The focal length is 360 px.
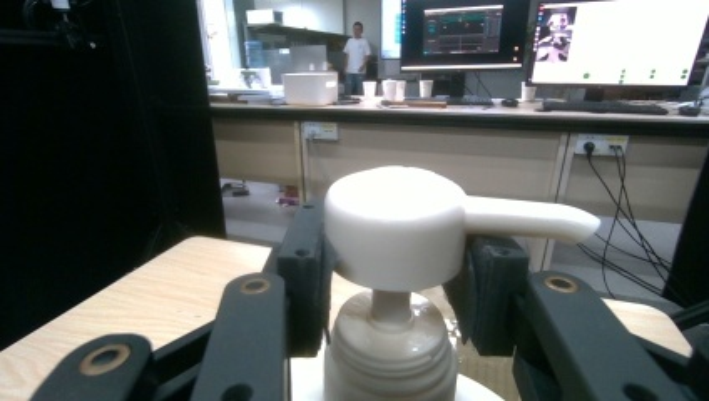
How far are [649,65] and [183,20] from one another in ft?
6.04

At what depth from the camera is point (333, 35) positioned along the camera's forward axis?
182.44 inches

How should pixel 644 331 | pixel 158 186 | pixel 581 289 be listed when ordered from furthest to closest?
pixel 158 186 → pixel 644 331 → pixel 581 289

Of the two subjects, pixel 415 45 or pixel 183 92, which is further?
pixel 415 45

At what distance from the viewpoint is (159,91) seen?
1373 millimetres

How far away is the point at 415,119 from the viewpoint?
118.4 centimetres

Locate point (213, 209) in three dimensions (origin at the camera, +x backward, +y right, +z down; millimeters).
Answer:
(-1544, -599, 40)

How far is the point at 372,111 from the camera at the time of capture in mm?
1222

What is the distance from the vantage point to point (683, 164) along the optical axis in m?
1.34

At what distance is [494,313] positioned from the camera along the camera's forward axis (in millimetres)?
77

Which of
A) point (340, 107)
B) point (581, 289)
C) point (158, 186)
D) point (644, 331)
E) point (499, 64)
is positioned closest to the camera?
point (581, 289)

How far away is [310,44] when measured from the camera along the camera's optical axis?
15.734 feet

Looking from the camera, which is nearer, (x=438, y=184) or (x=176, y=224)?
(x=438, y=184)

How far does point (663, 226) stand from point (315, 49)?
431.3cm

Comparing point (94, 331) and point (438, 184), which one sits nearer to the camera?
point (438, 184)

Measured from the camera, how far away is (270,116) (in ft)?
4.31

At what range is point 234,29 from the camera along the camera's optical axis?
4607 millimetres

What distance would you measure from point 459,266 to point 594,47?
1882 millimetres

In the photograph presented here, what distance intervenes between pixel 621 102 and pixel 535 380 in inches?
77.63

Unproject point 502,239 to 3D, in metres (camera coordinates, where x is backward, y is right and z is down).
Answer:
(-0.082, 0.034, 0.009)

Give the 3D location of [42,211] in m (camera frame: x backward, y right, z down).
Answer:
(-1.163, -1.004, 0.036)

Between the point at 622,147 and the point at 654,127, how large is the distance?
15.50 inches

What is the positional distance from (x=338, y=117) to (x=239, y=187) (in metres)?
1.66
